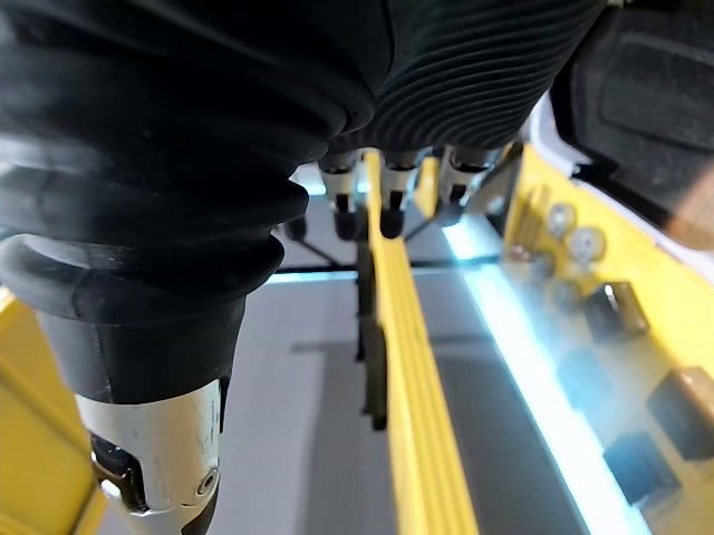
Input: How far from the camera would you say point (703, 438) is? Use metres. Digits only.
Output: 0.495
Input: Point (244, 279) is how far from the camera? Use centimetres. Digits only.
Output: 6.4
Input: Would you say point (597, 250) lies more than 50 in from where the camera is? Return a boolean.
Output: false
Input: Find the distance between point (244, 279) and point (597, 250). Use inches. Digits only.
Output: 32.6
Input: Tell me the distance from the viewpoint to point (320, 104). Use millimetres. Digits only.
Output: 56
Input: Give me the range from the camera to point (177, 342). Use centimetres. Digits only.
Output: 6.4
